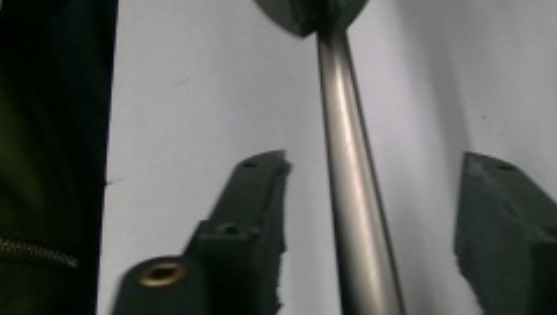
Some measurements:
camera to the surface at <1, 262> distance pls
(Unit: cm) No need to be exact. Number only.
22
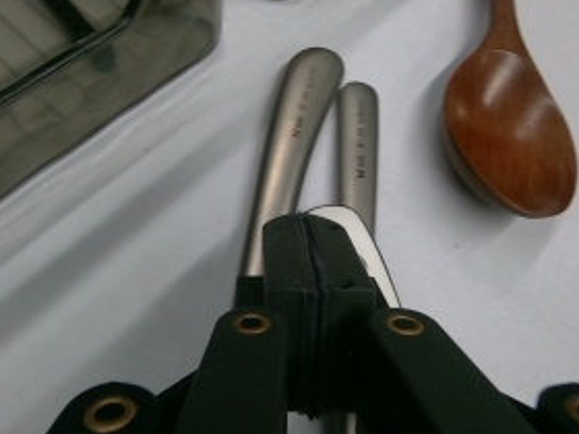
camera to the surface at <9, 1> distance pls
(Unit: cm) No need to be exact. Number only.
14
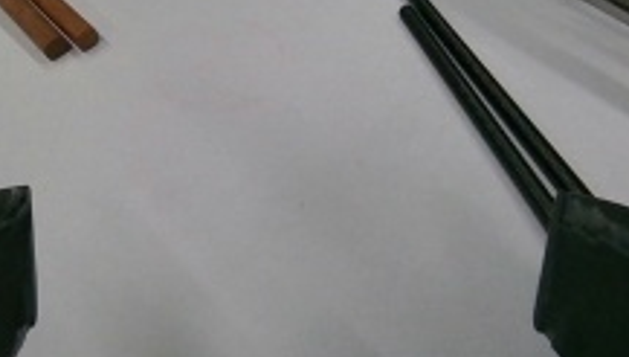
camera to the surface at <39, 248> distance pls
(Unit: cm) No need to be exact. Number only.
15
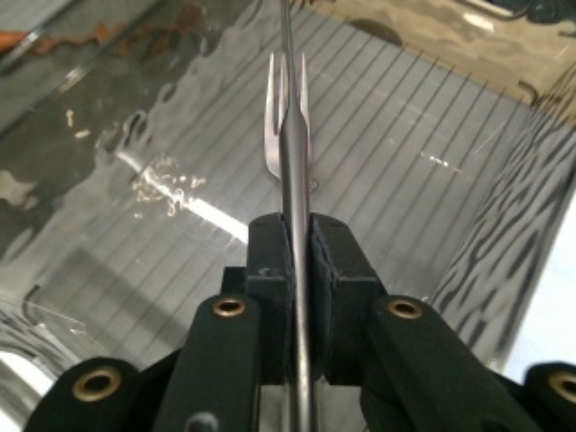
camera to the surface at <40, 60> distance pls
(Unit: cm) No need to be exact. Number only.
14
